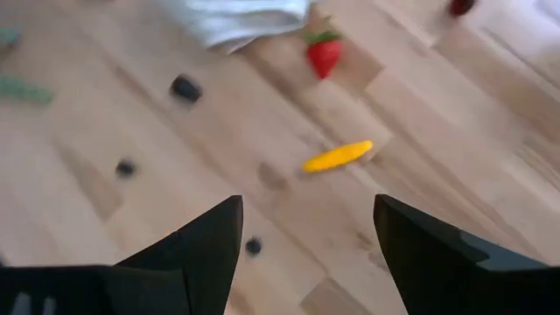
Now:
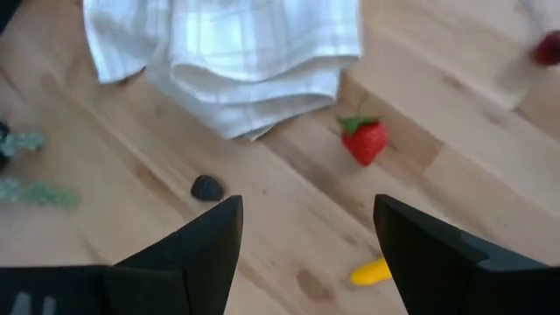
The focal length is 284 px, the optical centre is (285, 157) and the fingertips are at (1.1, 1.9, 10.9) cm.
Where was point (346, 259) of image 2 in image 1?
[300, 154]
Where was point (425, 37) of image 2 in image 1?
out of view
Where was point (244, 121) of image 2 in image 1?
[227, 29]
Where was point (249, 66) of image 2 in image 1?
out of view
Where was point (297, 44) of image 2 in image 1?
out of view
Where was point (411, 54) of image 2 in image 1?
out of view
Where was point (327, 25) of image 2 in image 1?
out of view
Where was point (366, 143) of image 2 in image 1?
[324, 53]
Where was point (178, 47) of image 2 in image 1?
out of view
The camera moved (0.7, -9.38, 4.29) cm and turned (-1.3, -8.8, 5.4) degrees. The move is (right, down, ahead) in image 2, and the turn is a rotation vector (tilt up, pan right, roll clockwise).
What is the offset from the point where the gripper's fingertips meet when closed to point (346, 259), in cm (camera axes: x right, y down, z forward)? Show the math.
Same point in image 1: (300, 154)
Lens distortion: small
Corrected for the turn = (300, 154) rotated by (1.3, 8.8, -5.4) degrees = (344, 144)
Parallax in y = 144 − 259 = -115 px
Pixels from centre = 144 − 157 = -13 px
Depth = (focal length × move down − pixels from centre × move ahead) ÷ parallax = (284 × (-9.38) − (-13) × 4.29) ÷ (-115) = (-2663.92 − (-55.77)) ÷ (-115) = -2608.15 ÷ (-115) = 22.7 cm
Right of the camera = (x − centre x) × depth ÷ focal length = (346 − 285) × 22.7 ÷ 284 = 4.9 cm
Down from the camera = (y − centre y) × depth ÷ focal length = (259 − 157) × 22.7 ÷ 284 = 8.2 cm
From the fingertips = (right, down, depth) − fingertips = (4.9, 8.2, 22.7) − (1.1, 1.9, 10.9) = (3.8, 6.3, 11.8) cm
Between the fingers? no
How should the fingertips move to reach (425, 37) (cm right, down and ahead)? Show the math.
Same point in image 1: out of view, so can't triangulate
Depth ≈ 22.0 cm
Right of the camera ≈ 11.0 cm
Down from the camera ≈ -9.4 cm
From the fingertips = (right, down, depth) − fingertips = (11.0, -9.4, 22.0) − (1.1, 1.9, 10.9) = (9.9, -11.3, 11.1) cm
Between the fingers? no
